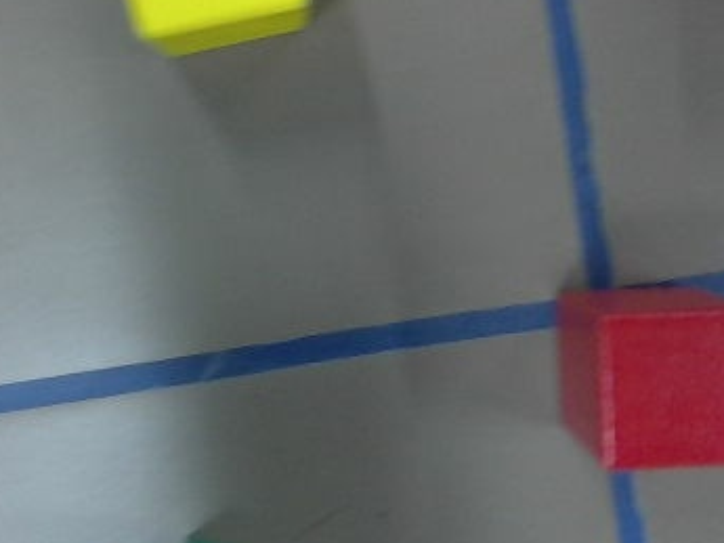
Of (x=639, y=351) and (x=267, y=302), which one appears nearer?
(x=639, y=351)

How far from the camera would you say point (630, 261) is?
342 mm

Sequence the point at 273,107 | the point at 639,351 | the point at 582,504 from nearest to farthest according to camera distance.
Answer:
the point at 639,351 < the point at 273,107 < the point at 582,504

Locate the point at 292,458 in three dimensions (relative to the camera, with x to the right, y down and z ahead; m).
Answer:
(-0.024, 0.065, 0.343)

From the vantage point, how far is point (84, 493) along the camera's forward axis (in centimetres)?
34.0

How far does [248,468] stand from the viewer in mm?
342

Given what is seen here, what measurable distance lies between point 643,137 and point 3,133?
0.715 feet

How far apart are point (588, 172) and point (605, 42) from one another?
4.4cm

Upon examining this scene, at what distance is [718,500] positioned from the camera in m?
0.355

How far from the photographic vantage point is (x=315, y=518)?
346 mm

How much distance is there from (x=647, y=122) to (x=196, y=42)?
0.155 meters

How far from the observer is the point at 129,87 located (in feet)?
1.062

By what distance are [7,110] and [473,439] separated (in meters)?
0.196

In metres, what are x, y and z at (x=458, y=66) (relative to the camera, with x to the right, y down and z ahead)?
(0.033, -0.070, 0.330)

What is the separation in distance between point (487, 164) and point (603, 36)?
5.8cm

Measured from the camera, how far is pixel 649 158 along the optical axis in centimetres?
33.8

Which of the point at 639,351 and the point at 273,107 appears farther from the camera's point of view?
the point at 273,107

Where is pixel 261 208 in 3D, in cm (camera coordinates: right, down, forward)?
(-3.5, -2.2, 33.1)

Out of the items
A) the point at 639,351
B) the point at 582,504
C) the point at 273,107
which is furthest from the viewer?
the point at 582,504

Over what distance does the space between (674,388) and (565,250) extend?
6.5 cm

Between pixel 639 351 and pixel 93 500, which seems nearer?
pixel 639 351

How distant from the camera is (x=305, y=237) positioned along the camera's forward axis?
0.334 metres

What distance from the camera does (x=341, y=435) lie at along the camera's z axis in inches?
13.50
